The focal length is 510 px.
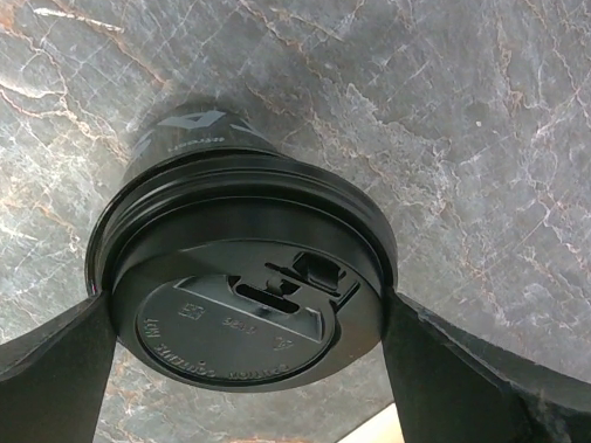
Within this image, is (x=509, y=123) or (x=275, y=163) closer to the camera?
(x=275, y=163)

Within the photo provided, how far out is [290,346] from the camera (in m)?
0.153

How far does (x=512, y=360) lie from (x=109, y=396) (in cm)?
27.1

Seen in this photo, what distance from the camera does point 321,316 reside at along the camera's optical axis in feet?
0.477

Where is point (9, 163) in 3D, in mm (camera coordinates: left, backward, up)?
(129, -219, 27)

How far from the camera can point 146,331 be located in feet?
0.471

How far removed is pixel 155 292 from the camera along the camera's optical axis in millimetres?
135

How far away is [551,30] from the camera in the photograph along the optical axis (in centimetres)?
26.1

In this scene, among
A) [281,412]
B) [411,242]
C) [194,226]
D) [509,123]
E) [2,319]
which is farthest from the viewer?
[281,412]

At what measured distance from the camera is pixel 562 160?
30.3 centimetres

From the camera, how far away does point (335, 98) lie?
247mm

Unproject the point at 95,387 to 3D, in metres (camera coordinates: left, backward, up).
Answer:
(0.050, -0.121, -0.042)

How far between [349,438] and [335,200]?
0.966 ft

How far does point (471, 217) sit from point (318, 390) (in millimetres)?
153

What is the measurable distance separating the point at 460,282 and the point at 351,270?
0.710 feet

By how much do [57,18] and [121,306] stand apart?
0.131m

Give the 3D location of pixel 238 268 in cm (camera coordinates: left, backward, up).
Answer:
(1.5, -13.1, -1.2)

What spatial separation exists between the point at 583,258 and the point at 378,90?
0.200m

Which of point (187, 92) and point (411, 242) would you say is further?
point (411, 242)

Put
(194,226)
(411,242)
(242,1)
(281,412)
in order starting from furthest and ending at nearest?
(281,412) > (411,242) > (242,1) > (194,226)

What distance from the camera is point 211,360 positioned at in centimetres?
15.4

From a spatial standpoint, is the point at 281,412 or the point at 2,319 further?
the point at 281,412

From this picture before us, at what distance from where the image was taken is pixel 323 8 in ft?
0.741
